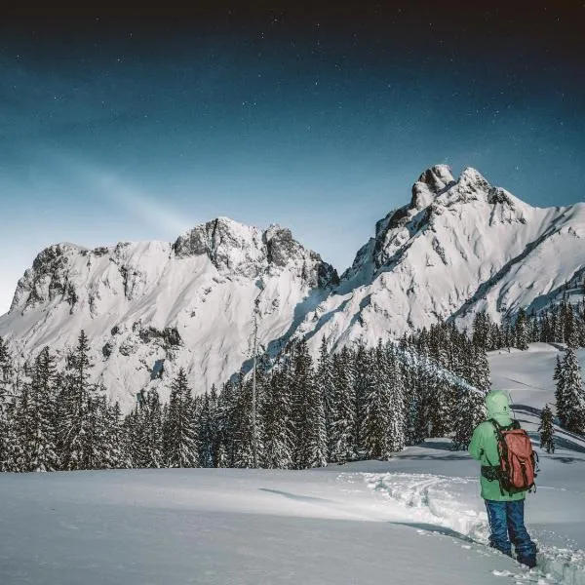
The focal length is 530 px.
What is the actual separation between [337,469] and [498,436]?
135ft

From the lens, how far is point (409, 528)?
8.73m

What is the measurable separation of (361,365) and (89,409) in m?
40.1

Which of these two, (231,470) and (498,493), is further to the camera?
(231,470)

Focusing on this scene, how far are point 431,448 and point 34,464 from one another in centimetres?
4118

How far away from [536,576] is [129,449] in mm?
63055

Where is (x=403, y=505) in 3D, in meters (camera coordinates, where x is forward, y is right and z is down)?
(13.11, 2.74, 5.28)

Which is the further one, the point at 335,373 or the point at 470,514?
the point at 335,373

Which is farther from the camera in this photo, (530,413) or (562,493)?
(530,413)

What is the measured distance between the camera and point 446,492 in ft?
52.1

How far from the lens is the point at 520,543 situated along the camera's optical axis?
686 cm

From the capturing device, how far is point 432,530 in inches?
344

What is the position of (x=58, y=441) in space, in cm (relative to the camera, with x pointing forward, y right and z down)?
(4059, -1801, 1142)

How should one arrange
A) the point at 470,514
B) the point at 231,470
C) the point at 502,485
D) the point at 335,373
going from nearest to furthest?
the point at 502,485 → the point at 470,514 → the point at 231,470 → the point at 335,373

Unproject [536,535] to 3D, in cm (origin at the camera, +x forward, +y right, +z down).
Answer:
(909, 420, 419)

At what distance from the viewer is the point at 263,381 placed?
6159 centimetres

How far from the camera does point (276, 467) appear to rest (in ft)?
168

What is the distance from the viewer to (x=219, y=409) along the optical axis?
63000mm

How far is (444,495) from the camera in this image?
15.0m

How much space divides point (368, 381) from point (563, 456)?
68.3 feet

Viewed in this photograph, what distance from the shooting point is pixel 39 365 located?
39562 mm

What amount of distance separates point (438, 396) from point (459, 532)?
64712 millimetres

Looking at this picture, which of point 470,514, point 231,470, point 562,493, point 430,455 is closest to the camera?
point 470,514
